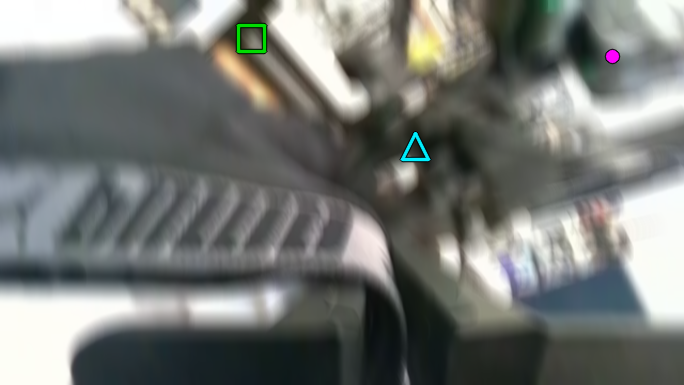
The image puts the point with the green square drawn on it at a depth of 340 mm.
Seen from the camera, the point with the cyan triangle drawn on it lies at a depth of 211 mm.
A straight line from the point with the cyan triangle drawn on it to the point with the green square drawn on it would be 223 mm long.
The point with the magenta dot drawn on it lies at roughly 203 mm from the camera.
